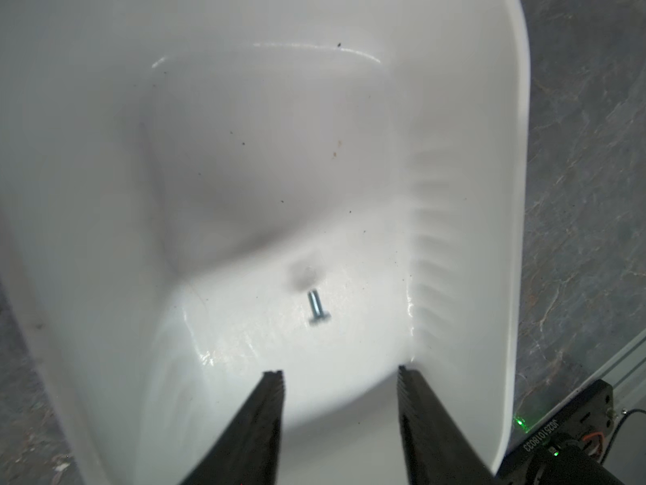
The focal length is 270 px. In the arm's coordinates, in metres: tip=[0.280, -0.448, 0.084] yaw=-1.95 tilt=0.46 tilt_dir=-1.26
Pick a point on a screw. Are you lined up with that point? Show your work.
Screw: at (320, 315)
Where the gripper would land: (296, 312)
Gap right in the image ≈ 0.014 m
Gap up in the image ≈ -0.004 m
Image right, in the arm's axes = (cos(yaw), sin(yaw)) = (cos(-1.95), sin(-1.95)) = (-0.370, -0.929)
Image up, in the arm's axes = (-sin(yaw), cos(yaw)) = (0.929, -0.370)
Move = gap right × image right + gap up × image up = 0.014 × (-0.370, -0.929) + (-0.004) × (0.929, -0.370) = (-0.009, -0.012) m
Goal = tip + move = (0.280, -0.448) + (-0.009, -0.012) = (0.271, -0.460) m
Distance to move = √((-0.009)² + (-0.012)²) = 0.015 m
Lined up (within 0.02 m)? 0.015 < 0.02, so yes
